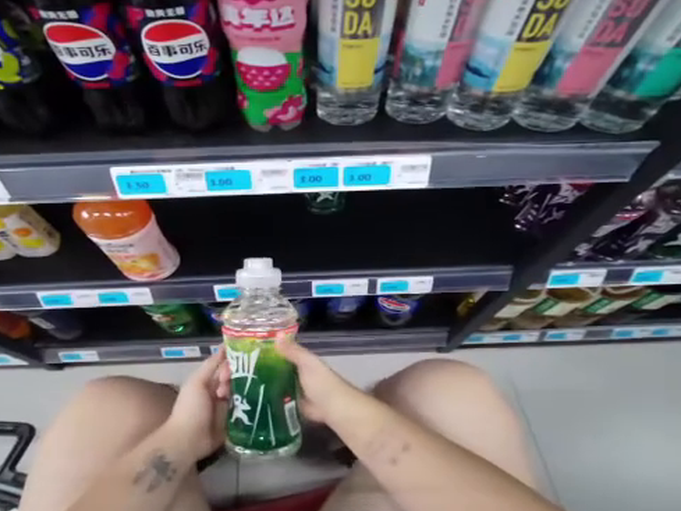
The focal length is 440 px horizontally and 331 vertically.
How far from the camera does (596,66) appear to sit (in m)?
0.344

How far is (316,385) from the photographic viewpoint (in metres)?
0.397

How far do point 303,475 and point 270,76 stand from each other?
95.0 centimetres

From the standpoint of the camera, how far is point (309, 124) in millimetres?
418

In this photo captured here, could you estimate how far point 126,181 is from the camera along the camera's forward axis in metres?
0.364

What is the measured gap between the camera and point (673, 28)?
0.318 meters

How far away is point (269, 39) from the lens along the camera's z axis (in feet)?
0.976

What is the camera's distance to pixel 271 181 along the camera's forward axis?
0.382 m

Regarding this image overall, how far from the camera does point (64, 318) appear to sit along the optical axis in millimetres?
830

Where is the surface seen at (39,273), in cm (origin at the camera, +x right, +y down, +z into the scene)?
(-53.4, 4.3, 73.8)

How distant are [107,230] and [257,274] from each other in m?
0.215

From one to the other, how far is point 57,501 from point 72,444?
5.9 cm

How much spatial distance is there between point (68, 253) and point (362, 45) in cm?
63.5

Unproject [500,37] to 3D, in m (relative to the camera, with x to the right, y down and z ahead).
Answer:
(0.114, -0.209, 0.324)

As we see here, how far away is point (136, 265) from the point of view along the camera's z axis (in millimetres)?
551

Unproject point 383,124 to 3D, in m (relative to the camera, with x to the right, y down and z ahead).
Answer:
(0.039, -0.165, 0.417)
